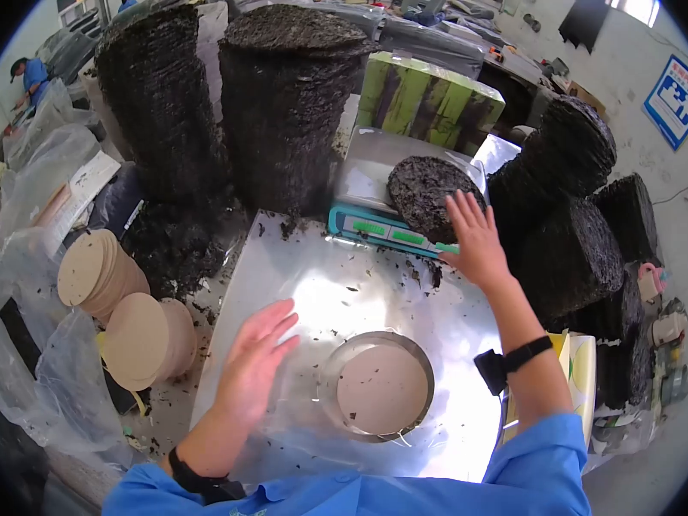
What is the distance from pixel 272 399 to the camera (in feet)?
1.148

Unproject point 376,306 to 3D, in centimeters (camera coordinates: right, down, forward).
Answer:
(6.1, 9.0, 48.3)

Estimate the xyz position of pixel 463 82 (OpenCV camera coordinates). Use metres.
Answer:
(0.279, -0.415, 0.475)

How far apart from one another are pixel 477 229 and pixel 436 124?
0.375m

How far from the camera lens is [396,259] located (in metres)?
0.525

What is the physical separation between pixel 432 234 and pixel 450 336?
0.660 ft

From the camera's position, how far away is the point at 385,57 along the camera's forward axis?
1.573 feet

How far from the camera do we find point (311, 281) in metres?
0.492

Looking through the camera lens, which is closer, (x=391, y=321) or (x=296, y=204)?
(x=391, y=321)

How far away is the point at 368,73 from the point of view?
0.501 metres

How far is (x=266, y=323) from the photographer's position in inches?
11.61

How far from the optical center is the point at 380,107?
23.30 inches

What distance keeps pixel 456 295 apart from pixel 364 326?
20.8 cm

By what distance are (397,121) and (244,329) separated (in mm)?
611

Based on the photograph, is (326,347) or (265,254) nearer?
(326,347)

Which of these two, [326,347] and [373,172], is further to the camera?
[373,172]

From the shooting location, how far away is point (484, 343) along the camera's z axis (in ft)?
1.516

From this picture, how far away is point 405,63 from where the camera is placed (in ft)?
1.583

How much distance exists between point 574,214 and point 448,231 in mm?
252

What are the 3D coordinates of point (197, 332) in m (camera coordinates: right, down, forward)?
(-0.282, 0.143, 0.439)

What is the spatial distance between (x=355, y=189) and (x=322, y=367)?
1.015ft
